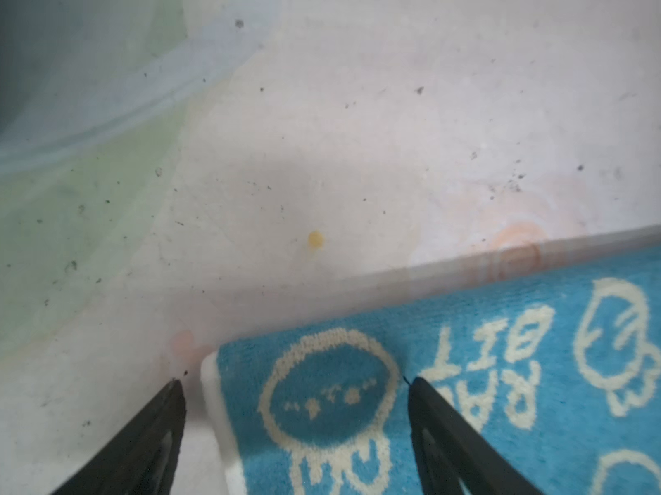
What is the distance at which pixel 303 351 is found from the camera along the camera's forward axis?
0.322 ft

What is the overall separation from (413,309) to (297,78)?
0.303 feet

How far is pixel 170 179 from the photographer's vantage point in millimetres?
93

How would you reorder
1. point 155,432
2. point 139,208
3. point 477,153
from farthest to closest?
point 477,153 > point 139,208 > point 155,432

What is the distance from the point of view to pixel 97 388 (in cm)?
9.0

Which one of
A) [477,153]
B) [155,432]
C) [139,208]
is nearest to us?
[155,432]

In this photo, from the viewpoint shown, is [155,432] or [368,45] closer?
[155,432]

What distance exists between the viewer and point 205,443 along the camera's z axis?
9.9 cm

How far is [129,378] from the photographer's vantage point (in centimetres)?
9.2

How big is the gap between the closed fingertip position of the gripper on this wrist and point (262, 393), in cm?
1.2

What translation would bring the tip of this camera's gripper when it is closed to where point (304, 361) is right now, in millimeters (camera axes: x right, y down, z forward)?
(2, -11, 3)

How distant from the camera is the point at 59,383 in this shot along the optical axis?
0.087 meters

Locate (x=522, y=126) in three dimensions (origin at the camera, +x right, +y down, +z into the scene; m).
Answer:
(0.080, -0.048, 0.126)

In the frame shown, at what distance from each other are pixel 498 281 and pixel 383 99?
85 mm

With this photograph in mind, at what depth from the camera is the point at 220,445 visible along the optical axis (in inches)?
3.75

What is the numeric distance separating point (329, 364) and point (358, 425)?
1.02 inches

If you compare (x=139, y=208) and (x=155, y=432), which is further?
(x=139, y=208)

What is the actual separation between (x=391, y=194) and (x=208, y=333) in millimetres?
85

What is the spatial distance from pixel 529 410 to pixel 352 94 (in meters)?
0.138

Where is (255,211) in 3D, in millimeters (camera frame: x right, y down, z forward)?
(-28, -13, 100)

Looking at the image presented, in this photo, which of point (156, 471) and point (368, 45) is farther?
point (368, 45)

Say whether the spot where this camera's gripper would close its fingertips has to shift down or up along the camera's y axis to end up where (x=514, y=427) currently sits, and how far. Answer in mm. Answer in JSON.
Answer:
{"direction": "down", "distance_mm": 19}

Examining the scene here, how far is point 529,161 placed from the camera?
127 mm

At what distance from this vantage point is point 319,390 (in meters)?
0.100

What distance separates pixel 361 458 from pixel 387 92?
0.431 ft

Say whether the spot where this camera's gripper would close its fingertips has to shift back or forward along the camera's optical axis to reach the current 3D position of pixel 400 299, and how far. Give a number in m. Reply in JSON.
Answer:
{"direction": "forward", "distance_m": 0.021}

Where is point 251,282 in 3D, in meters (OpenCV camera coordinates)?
(-0.030, 0.012, 0.101)
